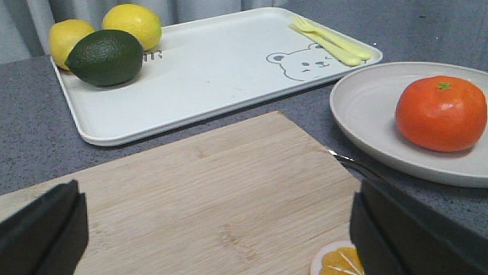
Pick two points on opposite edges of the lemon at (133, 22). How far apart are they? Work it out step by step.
Physical span ≈ 7.5 cm
Opposite edges: (110, 10), (160, 36)
Span in pixels = √((160 - 110)² + (36 - 10)²) = 56 px
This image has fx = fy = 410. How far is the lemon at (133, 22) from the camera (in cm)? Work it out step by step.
Distance from the camera = focal length · physical span / span in pixels = 410 · 7.5 / 56 = 54.9 cm
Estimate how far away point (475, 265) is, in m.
0.07
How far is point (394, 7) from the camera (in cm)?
72.7
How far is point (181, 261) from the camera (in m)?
0.26
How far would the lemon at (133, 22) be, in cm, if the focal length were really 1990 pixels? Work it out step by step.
Distance from the camera = focal length · physical span / span in pixels = 1990 · 7.5 / 56 = 266.5 cm
